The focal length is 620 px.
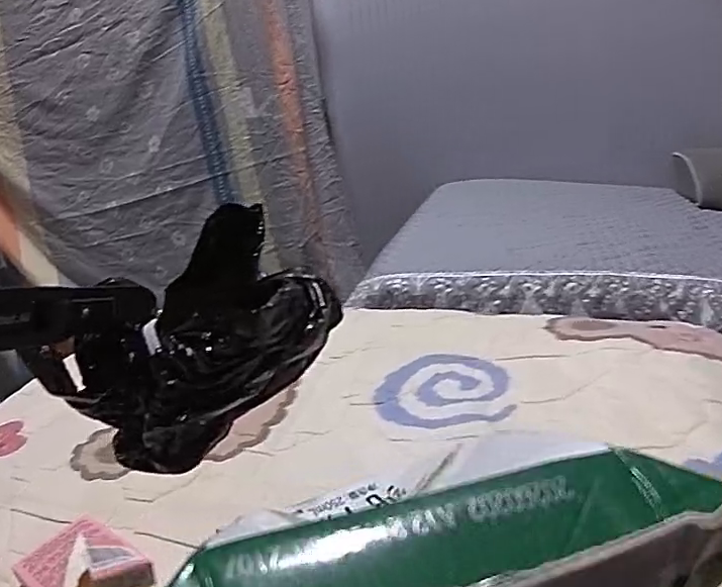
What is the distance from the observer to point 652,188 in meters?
1.818

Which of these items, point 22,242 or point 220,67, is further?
point 22,242

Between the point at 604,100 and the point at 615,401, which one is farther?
the point at 604,100

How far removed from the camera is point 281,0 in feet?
4.930

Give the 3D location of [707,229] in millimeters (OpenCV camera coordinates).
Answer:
(827, -188, 1339)

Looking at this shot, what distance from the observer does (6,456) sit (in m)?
0.481

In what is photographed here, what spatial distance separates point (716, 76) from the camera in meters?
1.671

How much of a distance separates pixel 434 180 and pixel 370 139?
10.02 inches

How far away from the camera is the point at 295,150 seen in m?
1.572

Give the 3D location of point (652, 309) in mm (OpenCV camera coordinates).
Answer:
(511, 13, 1013)

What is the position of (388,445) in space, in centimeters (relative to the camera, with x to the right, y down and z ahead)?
(1.8, 10.2, 41.1)

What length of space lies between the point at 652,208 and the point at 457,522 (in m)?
1.700

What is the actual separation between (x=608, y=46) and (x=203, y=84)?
1.206 m

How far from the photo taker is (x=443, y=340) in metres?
0.554

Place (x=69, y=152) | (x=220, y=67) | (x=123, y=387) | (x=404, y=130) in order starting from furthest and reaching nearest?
1. (x=404, y=130)
2. (x=69, y=152)
3. (x=220, y=67)
4. (x=123, y=387)

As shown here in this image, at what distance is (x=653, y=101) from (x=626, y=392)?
5.534 ft

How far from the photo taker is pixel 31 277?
1.843 metres

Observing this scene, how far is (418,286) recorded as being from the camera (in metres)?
1.129

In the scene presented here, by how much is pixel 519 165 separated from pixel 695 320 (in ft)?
3.547

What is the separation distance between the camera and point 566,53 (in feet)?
5.883

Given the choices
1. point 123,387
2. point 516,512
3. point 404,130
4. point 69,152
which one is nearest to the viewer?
point 516,512

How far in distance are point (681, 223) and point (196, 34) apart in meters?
1.315

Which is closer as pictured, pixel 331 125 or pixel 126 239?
pixel 126 239
